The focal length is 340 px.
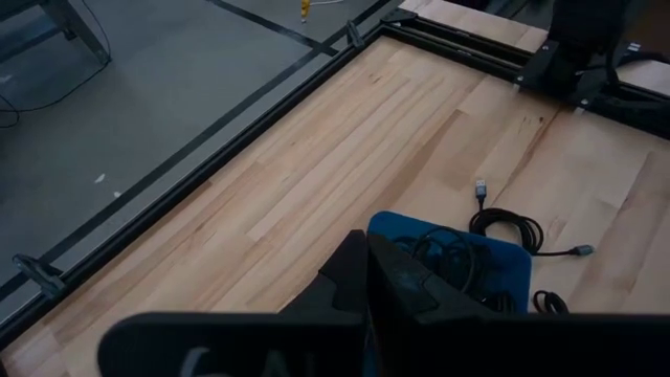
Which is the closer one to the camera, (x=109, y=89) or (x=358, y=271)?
(x=358, y=271)

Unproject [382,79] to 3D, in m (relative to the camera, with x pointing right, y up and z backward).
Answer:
(0.090, 0.224, -0.674)

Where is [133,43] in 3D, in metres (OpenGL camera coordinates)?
(-1.438, 1.046, -2.366)

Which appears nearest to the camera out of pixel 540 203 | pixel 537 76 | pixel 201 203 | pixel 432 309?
pixel 432 309

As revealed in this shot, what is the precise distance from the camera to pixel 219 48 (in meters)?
2.246

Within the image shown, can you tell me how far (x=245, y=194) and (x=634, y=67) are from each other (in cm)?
74.3

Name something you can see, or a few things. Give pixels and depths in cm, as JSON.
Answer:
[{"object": "tray", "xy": [398, 226], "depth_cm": 43.3}]

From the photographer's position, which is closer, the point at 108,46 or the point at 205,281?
the point at 205,281

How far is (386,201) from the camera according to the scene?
51.4cm

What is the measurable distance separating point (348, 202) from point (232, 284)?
0.664 feet

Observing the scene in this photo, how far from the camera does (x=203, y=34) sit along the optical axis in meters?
2.356

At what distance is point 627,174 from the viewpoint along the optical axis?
50.3cm

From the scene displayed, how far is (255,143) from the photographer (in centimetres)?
60.7

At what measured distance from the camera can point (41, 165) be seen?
178.5 cm

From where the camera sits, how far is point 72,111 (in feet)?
6.594

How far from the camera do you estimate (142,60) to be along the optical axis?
7.362ft

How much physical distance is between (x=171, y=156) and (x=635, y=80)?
1808 mm

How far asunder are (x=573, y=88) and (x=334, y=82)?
42.7 centimetres
